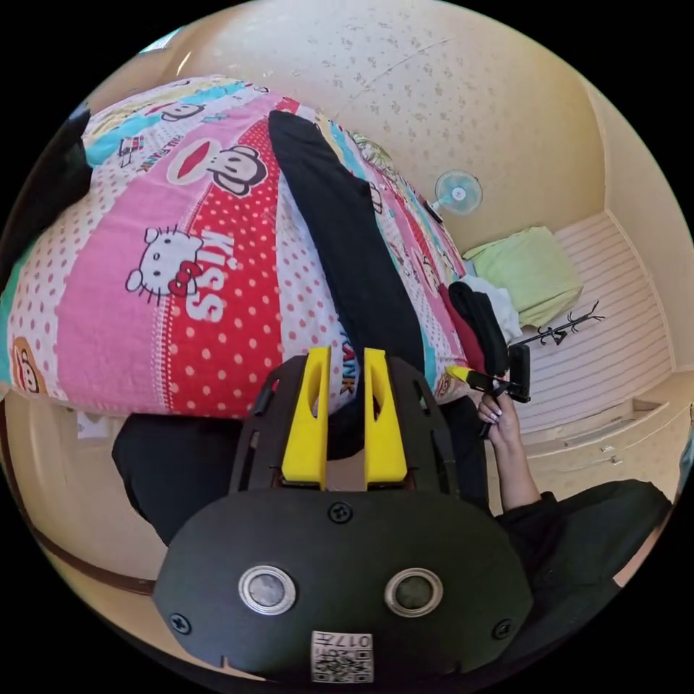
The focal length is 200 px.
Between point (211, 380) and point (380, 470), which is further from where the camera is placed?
point (211, 380)

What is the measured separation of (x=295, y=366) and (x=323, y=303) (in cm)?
16.9

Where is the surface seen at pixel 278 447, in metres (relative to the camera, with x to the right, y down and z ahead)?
(-0.027, 0.034, 0.069)

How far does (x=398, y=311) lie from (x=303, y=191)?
0.275 m

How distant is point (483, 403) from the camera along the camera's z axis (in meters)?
0.376

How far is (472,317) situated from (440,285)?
0.158m

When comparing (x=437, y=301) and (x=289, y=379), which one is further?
(x=437, y=301)

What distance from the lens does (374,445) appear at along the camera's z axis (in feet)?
0.233

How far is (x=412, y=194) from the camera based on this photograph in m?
1.123

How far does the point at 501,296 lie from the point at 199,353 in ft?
3.605

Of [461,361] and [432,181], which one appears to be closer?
[461,361]

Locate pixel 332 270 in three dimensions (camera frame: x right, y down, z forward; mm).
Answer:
(-27, -122, 276)

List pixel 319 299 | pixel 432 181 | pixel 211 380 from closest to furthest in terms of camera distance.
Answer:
1. pixel 211 380
2. pixel 319 299
3. pixel 432 181

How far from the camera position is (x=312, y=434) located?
74mm

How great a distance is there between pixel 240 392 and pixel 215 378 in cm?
2.8

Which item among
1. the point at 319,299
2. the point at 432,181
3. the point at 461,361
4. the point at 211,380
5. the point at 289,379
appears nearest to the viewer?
the point at 289,379

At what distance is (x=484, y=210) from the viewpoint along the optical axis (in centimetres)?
142.6

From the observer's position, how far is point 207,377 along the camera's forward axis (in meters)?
0.156

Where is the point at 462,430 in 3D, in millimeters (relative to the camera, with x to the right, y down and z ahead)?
(328, 220, 533)

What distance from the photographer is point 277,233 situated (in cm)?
23.9

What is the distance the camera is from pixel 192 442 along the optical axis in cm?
15.1

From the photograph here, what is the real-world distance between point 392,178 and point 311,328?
1217mm

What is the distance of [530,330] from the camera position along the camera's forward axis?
1.719m
